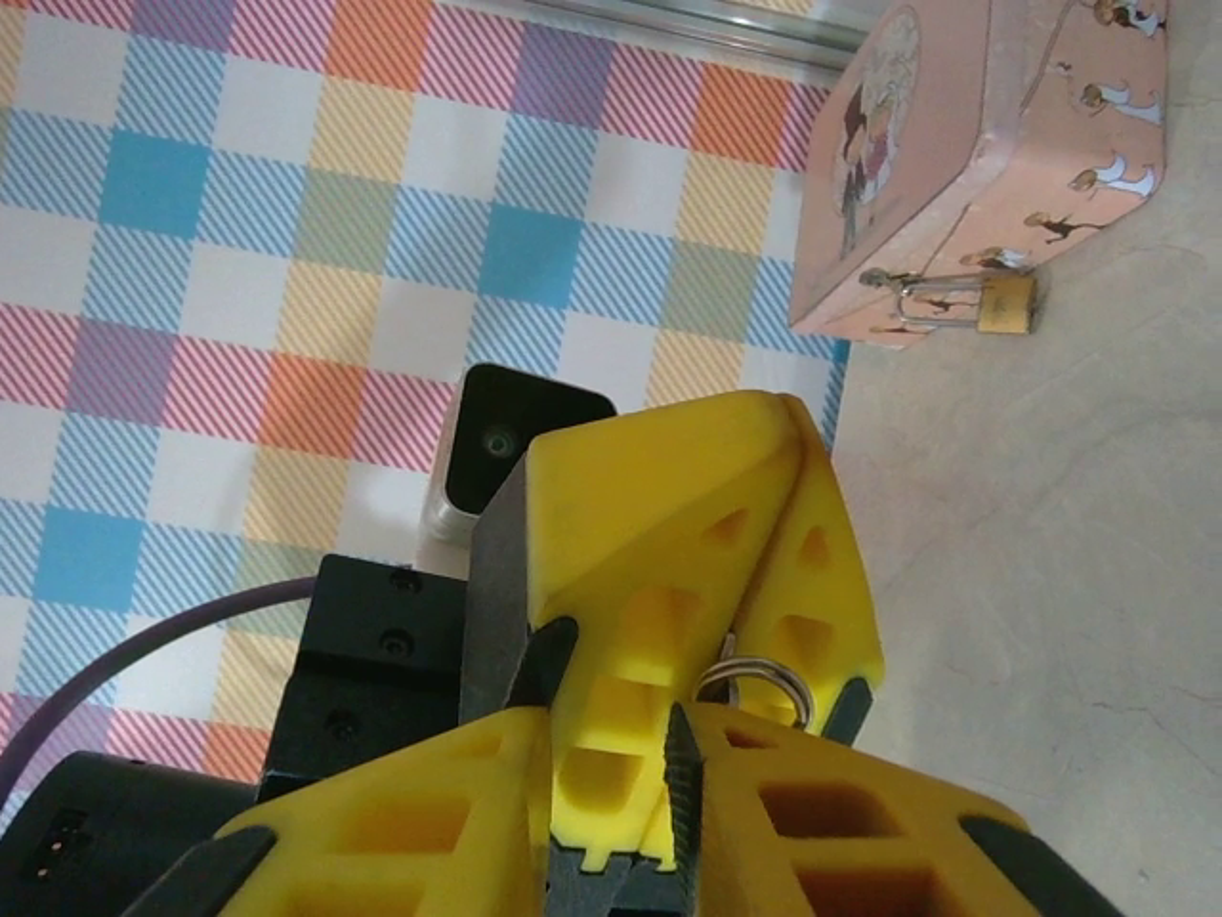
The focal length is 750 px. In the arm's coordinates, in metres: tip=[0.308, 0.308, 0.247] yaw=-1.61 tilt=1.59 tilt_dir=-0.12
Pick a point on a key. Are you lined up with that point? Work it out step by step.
Key: at (764, 681)
Where the gripper would land, going straight down: (614, 744)
Offset right in the image ≈ 0.009 m
Offset up in the image ≈ 0.006 m
Image right, in the arm's axes = (cos(yaw), sin(yaw)) = (cos(-1.61), sin(-1.61)) = (-0.039, -0.999)
Image up, in the arm's axes = (-sin(yaw), cos(yaw)) = (0.999, -0.039)
Move = offset right × image right + offset up × image up = 0.009 × (-0.039, -0.999) + 0.006 × (0.999, -0.039) = (0.006, -0.009) m
Goal = tip + move = (0.308, 0.308) + (0.006, -0.009) = (0.314, 0.299) m
Distance to move = √(0.006² + (-0.009)²) = 0.011 m
Lined up (within 0.02 m)? 0.011 < 0.02, so yes
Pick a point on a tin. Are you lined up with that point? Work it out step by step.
Tin: at (955, 155)
Where the gripper would land, going straight down: (614, 744)
Offset right in the image ≈ 0.104 m
Offset up in the image ≈ 0.298 m
Image right, in the arm's axes = (cos(yaw), sin(yaw)) = (cos(-1.61), sin(-1.61)) = (-0.039, -0.999)
Image up, in the arm's axes = (-sin(yaw), cos(yaw)) = (0.999, -0.039)
Move = offset right × image right + offset up × image up = 0.104 × (-0.039, -0.999) + 0.298 × (0.999, -0.039) = (0.294, -0.116) m
Goal = tip + move = (0.308, 0.308) + (0.294, -0.116) = (0.602, 0.192) m
Distance to move = √(0.294² + (-0.116)²) = 0.316 m
Lined up (within 0.02 m)? 0.316 ≥ 0.02, so no
